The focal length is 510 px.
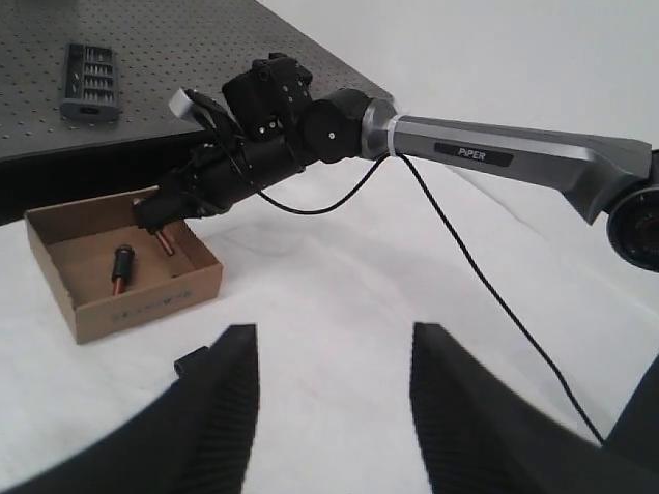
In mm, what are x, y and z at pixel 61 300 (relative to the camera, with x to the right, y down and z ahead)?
(-257, 51, 498)

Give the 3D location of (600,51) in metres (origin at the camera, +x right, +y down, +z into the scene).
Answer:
(0.361, -0.262, 0.679)

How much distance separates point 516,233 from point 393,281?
0.928 feet

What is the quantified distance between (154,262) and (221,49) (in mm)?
527

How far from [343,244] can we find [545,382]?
0.30 metres

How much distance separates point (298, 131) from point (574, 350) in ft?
1.52

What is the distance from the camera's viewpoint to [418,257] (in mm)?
734

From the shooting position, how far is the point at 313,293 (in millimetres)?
629

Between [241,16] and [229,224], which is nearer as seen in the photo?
[229,224]

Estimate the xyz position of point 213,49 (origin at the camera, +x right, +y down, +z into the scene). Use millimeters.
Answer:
(-215, -368, 942)

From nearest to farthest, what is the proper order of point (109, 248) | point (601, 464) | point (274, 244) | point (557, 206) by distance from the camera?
point (601, 464) < point (109, 248) < point (274, 244) < point (557, 206)

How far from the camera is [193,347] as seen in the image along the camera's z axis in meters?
0.53

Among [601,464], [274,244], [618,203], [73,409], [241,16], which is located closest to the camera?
[601,464]

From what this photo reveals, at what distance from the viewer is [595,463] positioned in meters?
0.07

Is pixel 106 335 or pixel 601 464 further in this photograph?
pixel 106 335

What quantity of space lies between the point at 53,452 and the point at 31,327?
0.13 meters

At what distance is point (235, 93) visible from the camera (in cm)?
47.4

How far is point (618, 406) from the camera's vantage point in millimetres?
617

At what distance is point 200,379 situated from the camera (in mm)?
91

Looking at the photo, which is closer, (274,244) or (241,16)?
(274,244)

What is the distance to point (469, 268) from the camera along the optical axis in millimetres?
745

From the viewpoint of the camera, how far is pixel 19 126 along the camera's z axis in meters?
0.63
